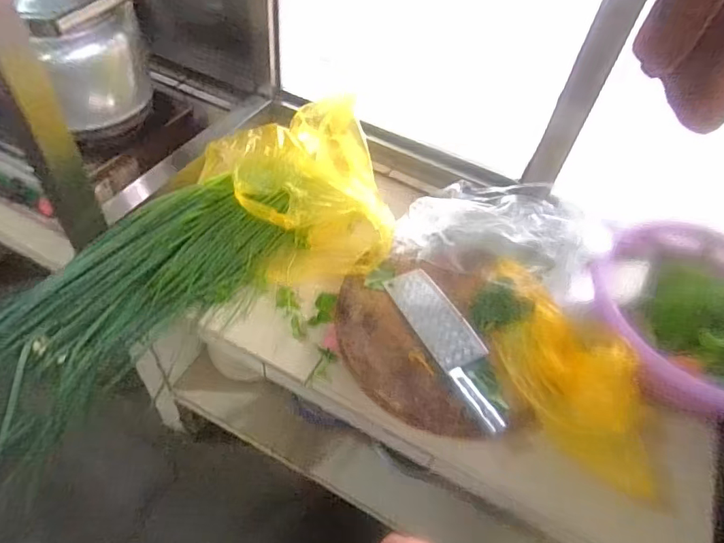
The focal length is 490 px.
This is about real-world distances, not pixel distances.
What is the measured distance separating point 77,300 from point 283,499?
812mm

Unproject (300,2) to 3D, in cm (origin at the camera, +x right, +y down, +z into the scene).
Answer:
(-13.1, -57.2, 104.8)

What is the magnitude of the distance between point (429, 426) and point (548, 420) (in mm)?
176

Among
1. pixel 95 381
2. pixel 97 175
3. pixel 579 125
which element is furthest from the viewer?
pixel 97 175

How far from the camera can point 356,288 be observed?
82.5cm

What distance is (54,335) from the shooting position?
76.0cm

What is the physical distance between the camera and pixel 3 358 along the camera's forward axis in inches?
28.54

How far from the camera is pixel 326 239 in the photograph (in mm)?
916

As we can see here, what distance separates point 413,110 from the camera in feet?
3.70

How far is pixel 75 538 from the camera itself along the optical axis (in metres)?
1.21

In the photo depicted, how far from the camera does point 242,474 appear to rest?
1.33m

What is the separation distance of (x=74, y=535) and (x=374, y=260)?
1046mm

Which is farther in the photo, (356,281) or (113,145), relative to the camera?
(113,145)

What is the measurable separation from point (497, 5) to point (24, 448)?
1073 mm

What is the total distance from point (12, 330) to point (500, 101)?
953mm

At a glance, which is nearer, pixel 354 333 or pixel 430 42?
pixel 354 333

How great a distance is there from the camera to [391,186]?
1139 millimetres

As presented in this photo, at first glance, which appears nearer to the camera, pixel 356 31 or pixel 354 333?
pixel 354 333

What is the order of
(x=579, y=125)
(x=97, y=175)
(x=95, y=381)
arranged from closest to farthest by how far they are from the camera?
(x=95, y=381)
(x=579, y=125)
(x=97, y=175)

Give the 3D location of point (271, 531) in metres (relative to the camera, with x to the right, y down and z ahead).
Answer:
(-0.236, 0.680, 1.292)

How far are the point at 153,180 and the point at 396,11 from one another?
0.61 meters

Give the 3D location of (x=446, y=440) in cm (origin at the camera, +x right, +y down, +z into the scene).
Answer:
(12.4, 24.9, 72.7)

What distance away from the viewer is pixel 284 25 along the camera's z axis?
3.536 ft
